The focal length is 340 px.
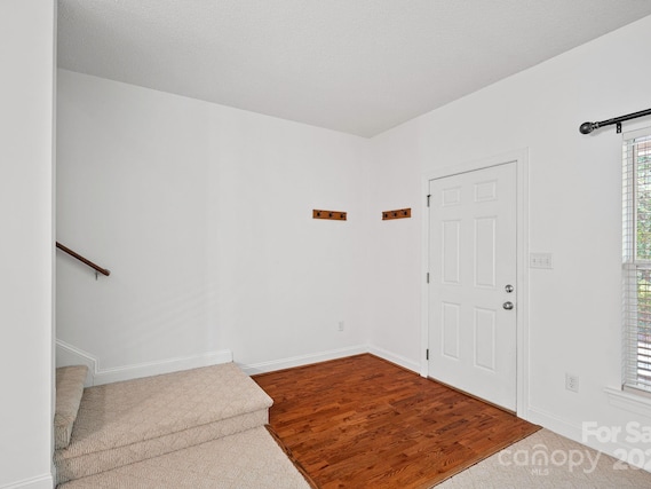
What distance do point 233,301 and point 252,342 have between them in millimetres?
473

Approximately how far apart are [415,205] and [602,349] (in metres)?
2.00

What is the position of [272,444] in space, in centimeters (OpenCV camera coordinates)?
(-34, 132, 228)

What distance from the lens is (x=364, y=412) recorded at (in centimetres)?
273

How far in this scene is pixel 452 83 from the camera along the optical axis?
9.39 ft

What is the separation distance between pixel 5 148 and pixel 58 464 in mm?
1685

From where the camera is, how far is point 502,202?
2.82 meters

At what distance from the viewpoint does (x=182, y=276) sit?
3.21 meters

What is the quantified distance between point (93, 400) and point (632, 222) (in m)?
3.81

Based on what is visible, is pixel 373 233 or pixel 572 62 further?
pixel 373 233

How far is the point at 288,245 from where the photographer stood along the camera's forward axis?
3.78 m

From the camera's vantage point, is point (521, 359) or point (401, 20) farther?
point (521, 359)

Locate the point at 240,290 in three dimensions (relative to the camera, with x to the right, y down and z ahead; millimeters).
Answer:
(-847, 461, 3488)

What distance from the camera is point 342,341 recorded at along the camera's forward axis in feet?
13.5

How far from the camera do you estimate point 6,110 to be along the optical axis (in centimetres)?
176

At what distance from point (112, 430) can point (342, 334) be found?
250 centimetres

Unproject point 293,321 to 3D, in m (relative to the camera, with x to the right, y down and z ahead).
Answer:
(-0.35, 0.84, 3.79)

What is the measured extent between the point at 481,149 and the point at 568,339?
1.65 metres

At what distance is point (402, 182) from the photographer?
151 inches

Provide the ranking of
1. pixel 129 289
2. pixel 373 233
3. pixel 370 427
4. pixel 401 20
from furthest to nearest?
pixel 373 233, pixel 129 289, pixel 370 427, pixel 401 20

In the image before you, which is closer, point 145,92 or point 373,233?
point 145,92

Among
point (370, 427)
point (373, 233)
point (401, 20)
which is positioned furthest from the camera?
point (373, 233)

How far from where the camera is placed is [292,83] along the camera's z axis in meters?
2.92
